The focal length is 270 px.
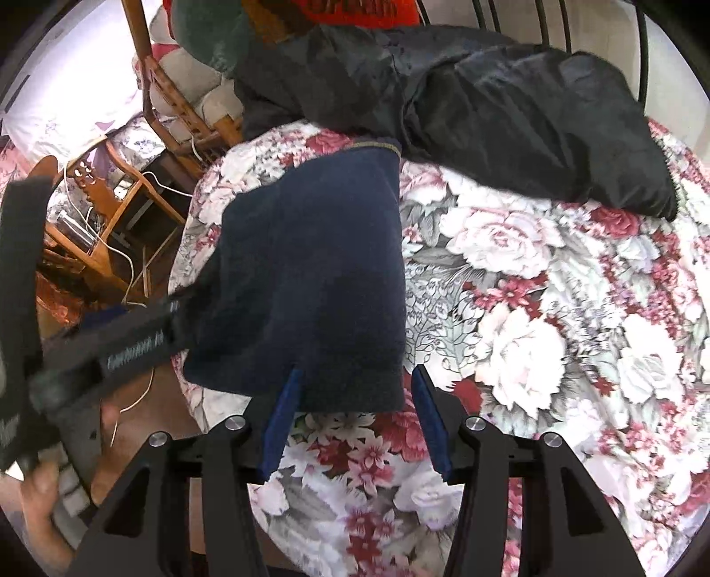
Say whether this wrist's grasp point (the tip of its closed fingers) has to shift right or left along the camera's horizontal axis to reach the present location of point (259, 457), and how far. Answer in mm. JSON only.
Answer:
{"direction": "left", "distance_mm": 30}

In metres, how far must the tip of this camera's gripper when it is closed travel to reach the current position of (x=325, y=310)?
0.053

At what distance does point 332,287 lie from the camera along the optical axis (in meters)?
0.172

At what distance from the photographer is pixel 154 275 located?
2.830 feet

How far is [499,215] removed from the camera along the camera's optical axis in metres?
0.232

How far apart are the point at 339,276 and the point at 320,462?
0.119m

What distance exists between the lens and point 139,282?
30.67 inches

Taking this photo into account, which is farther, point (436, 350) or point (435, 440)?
point (436, 350)

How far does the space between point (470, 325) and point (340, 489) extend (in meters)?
0.150

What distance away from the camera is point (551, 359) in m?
0.166

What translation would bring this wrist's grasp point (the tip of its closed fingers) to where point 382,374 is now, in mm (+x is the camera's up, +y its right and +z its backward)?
(-10, 13, -31)

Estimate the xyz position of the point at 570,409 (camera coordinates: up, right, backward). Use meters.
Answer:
(-0.083, 0.156, -0.143)

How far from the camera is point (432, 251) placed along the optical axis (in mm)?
231

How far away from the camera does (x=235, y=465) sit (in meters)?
0.058

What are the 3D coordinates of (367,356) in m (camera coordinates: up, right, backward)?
(-0.035, 0.005, -0.162)

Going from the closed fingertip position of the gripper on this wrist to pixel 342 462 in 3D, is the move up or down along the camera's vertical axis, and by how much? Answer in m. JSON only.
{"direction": "down", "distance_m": 0.063}

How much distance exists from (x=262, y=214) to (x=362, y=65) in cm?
20.2

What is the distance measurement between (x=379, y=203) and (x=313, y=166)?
7.6cm

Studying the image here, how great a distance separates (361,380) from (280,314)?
0.216 feet

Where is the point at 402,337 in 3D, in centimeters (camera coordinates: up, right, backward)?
(-2.5, 2.7, -17.0)

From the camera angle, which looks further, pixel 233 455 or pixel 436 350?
pixel 436 350

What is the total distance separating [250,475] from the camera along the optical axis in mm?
61

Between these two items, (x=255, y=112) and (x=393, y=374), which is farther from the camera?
(x=255, y=112)

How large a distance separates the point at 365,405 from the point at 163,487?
0.120 metres

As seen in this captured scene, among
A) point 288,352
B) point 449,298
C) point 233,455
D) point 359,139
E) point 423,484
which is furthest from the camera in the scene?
point 359,139

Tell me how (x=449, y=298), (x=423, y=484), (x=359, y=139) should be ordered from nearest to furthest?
(x=423, y=484) < (x=449, y=298) < (x=359, y=139)

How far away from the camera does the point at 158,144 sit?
0.687m
